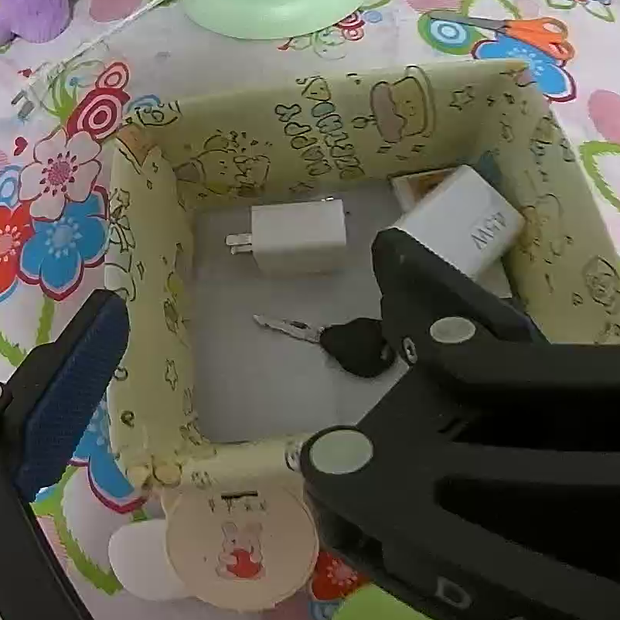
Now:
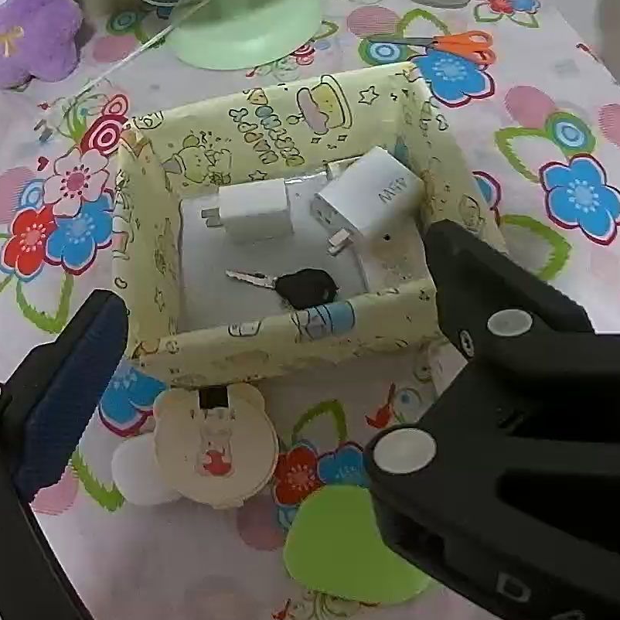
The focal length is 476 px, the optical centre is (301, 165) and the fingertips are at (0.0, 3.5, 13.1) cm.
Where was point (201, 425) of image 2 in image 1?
[224, 519]
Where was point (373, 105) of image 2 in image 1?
[463, 110]
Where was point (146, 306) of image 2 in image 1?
[153, 386]
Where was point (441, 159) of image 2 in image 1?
[562, 199]
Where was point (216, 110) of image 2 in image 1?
[257, 104]
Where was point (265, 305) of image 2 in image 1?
[309, 370]
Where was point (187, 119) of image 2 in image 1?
[214, 114]
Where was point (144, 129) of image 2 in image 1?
[153, 125]
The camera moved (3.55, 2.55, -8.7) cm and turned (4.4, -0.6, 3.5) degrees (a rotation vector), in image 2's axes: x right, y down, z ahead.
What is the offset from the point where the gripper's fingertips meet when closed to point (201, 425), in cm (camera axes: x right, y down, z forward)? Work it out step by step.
Same point in image 1: (224, 519)
Lens distortion: too large to triangulate
Depth ~ 25.0 cm
Right of the camera ~ -5.9 cm
Down from the camera ~ 15.6 cm
From the fingertips = (right, down, depth) - fingertips = (-5.9, 15.6, 25.0) - (0.0, 3.5, 13.1) = (-5.9, 12.1, 11.9) cm
If I closed now, would that point be between the fingertips? no
